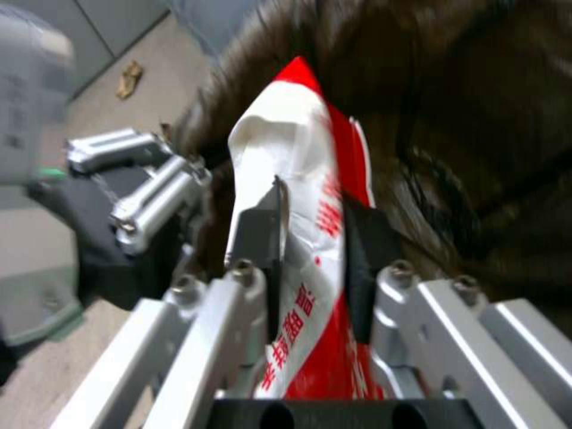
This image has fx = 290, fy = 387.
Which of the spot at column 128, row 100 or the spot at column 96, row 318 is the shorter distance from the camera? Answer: spot at column 96, row 318
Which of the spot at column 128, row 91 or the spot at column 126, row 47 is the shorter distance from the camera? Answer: spot at column 128, row 91
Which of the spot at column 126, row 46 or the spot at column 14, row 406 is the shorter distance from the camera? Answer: spot at column 14, row 406
